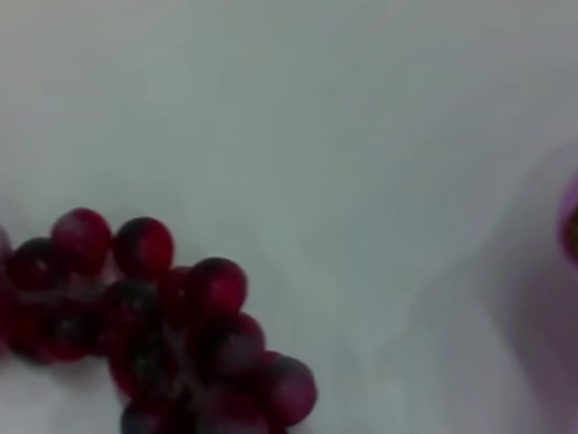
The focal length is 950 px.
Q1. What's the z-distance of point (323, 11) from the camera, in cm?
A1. Maybe 32.7 centimeters.

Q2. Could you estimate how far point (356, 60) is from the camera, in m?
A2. Depth: 0.321 meters.

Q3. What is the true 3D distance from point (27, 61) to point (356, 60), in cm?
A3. Straight line: 10.8 centimeters.

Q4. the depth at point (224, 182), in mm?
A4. 301 millimeters from the camera.

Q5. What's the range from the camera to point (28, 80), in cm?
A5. 30.9 centimeters or so.

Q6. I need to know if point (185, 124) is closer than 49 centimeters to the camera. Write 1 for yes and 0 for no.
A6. 1

